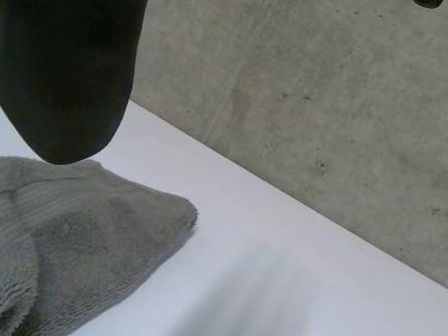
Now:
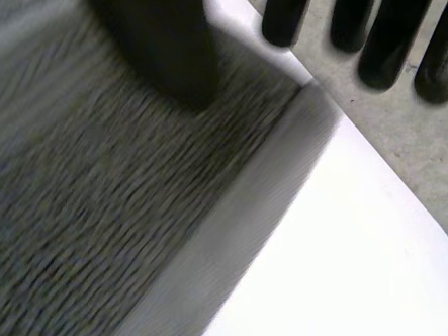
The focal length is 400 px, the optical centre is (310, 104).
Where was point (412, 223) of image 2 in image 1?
out of view
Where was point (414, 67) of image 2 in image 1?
[437, 210]
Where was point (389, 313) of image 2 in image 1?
out of view
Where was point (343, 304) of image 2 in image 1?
out of view
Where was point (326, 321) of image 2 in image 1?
out of view
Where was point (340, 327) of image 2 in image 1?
out of view
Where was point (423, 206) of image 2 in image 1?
out of view
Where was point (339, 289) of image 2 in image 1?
out of view
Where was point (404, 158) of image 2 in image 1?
out of view
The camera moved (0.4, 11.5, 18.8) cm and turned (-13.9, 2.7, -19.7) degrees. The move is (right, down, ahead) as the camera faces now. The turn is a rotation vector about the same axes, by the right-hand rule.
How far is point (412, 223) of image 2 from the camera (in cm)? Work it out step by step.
In image 1: out of view, so can't triangulate
Depth: about 46.7 cm
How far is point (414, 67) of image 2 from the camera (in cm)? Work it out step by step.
In image 1: (437, 210)
Lens distortion: small
With the camera's turn undone = (437, 210) rotated by (13.9, -2.7, 19.7) degrees = (387, 143)
Parallax in y = 143 - 67 = 76 px
Pixels from centre = 143 - 104 = 39 px
Depth = (focal length * move down - pixels from centre * move ahead) / parallax = (400 * 11.5 - 39 * 18.8) / 76 = (4600 - 733.2) / 76 = 3866.8 / 76 = 50.9 cm
